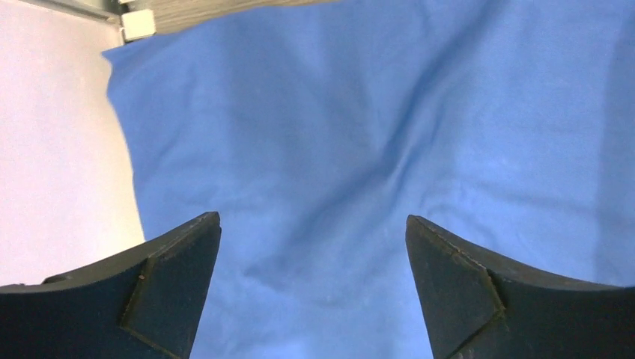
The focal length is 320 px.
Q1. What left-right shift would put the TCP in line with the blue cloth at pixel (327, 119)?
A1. right 0.9 cm

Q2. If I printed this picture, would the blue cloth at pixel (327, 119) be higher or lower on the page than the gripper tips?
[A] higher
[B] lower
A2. [A]

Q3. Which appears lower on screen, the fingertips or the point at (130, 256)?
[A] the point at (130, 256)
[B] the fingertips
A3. [A]

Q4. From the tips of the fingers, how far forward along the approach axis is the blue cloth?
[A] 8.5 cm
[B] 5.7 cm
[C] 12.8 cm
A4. [A]

